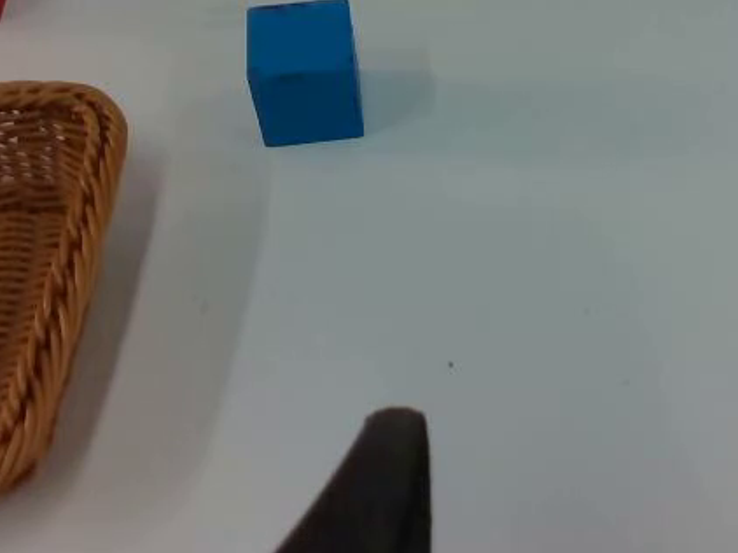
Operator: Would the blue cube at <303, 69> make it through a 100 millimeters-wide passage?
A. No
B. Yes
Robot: B.
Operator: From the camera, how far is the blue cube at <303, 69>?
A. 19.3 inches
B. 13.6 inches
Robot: A.
